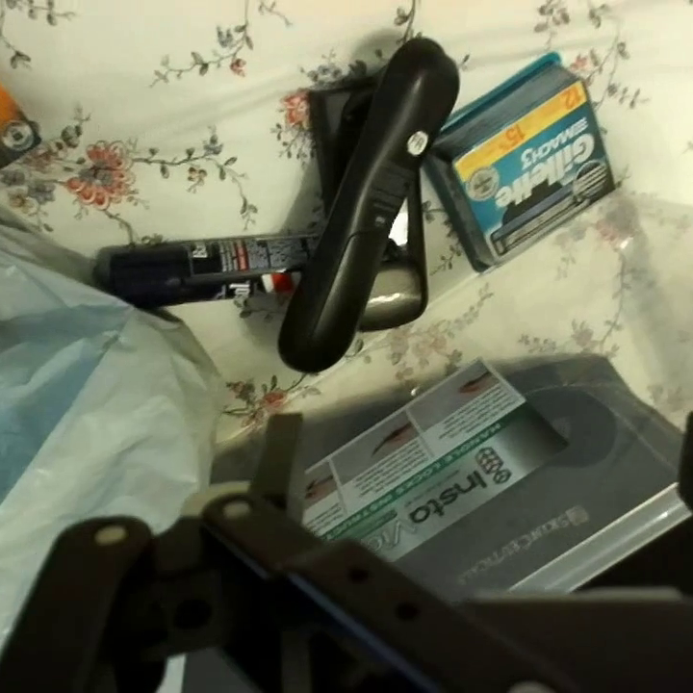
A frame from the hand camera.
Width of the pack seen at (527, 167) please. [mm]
100
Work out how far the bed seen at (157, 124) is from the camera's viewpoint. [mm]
383
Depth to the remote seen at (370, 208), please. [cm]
39.0
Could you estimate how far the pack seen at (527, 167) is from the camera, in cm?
41.3
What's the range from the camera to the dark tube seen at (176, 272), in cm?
40.2
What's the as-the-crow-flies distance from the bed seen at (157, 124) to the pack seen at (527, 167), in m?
0.210
